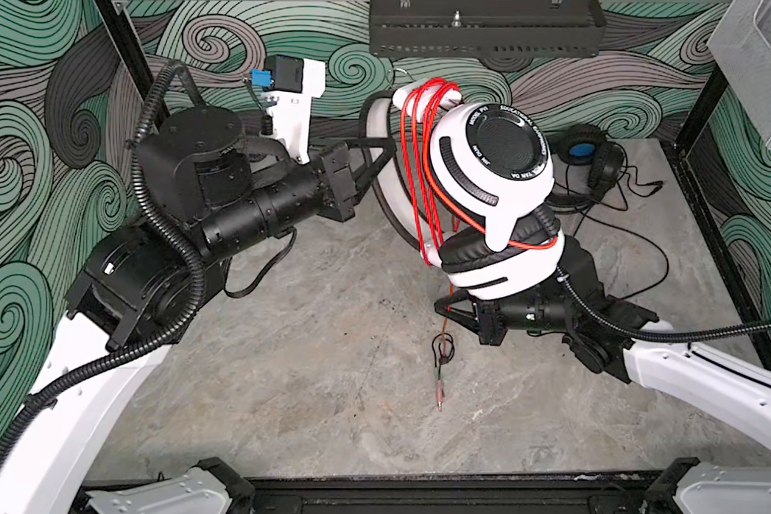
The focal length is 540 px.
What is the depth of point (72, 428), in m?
0.36
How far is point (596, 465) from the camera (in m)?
0.80
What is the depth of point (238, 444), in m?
0.82
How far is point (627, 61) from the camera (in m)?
1.13
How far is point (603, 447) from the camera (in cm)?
82.3
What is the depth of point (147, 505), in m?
0.52
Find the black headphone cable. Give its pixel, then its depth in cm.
(658, 184), 117.3 cm
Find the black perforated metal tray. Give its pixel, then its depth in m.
(539, 23), 0.992 m
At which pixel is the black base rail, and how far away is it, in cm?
(614, 512), 74.8 cm
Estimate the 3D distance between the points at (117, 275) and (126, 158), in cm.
80.8
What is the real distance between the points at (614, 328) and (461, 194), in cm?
31.9
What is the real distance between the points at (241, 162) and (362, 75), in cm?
80.5
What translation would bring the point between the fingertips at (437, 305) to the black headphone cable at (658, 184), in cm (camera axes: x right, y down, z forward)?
51.0, -17.7, 40.9
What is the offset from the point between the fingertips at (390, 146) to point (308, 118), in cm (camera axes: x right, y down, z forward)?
-6.9, -1.8, -7.6
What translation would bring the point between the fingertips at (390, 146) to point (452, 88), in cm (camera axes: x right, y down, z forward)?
5.3, -3.9, -9.8
